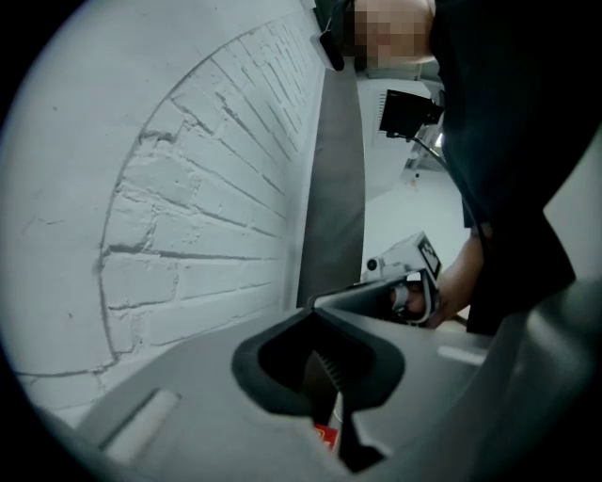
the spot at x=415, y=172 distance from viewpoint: 304.3 centimetres.
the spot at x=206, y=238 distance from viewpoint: 19.9 centimetres.
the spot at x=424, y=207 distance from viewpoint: 286.7 centimetres.
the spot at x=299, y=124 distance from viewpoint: 45.1 centimetres.
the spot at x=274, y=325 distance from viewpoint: 7.7 centimetres.
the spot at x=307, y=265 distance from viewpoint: 46.6 centimetres.
